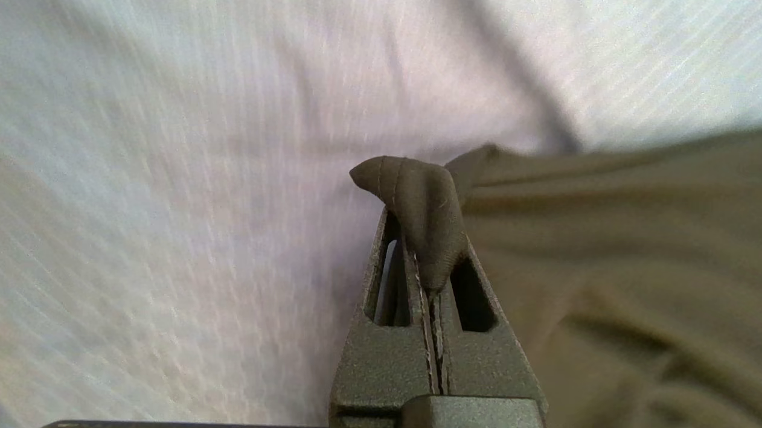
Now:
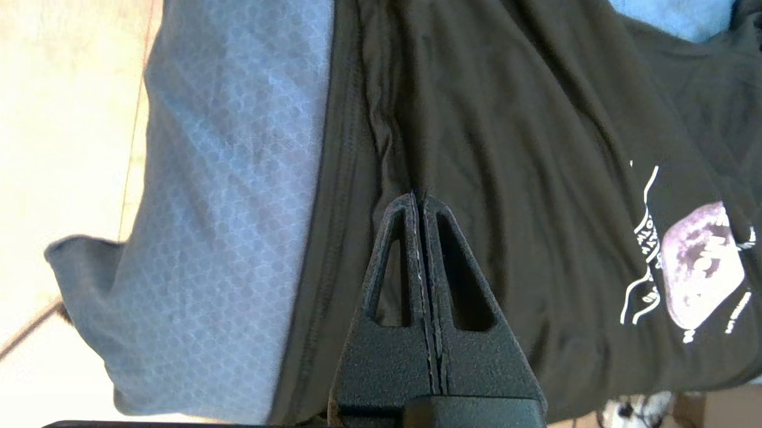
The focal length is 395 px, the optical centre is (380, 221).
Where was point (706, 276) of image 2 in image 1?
out of view
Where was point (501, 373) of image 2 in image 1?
on the gripper
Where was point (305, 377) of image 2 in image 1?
out of view
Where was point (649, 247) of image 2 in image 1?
out of view
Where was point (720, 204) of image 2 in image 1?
out of view
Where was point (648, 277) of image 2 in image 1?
out of view
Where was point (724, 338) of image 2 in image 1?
out of view
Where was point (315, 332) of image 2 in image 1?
out of view
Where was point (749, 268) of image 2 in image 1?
out of view
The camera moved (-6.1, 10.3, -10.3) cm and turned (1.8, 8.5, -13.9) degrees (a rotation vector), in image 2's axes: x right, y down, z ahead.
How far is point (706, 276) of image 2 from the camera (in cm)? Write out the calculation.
In image 1: out of view, so can't triangulate
Depth by eye ≈ 41.1 cm
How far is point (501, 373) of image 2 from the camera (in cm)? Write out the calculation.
In image 1: it moves with the camera, so can't triangulate
Depth by eye ≈ 7.8 cm
